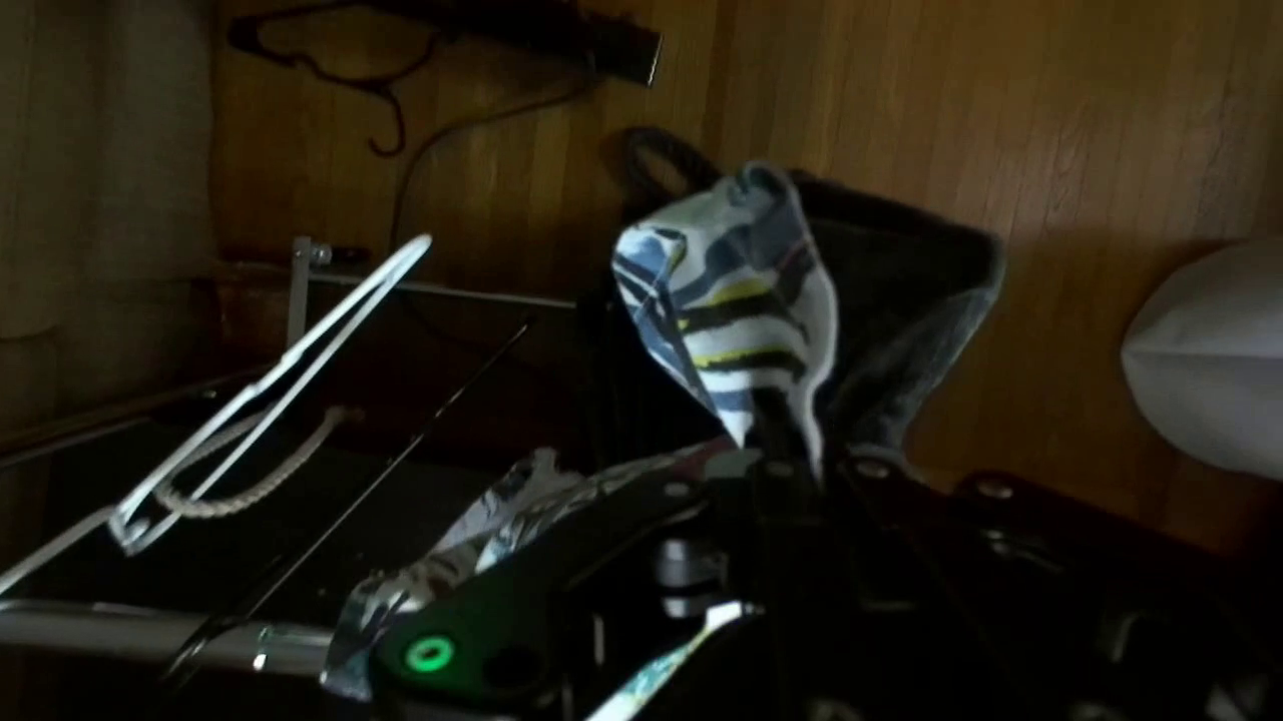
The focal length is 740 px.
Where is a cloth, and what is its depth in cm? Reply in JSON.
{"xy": [1205, 336], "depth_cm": 112.4}
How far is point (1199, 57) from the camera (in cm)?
122.0
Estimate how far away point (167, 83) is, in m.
0.99
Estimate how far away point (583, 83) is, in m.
1.17
